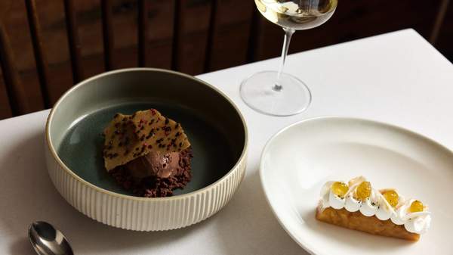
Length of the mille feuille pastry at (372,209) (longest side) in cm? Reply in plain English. Tip to tip, the mille feuille pastry at (372,209) measures about 10.1 cm.
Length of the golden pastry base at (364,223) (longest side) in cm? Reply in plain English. Tip to tip, the golden pastry base at (364,223) measures about 9.7 cm.
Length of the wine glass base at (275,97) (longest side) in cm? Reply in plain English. Tip to tip, the wine glass base at (275,97) measures about 7.9 cm.
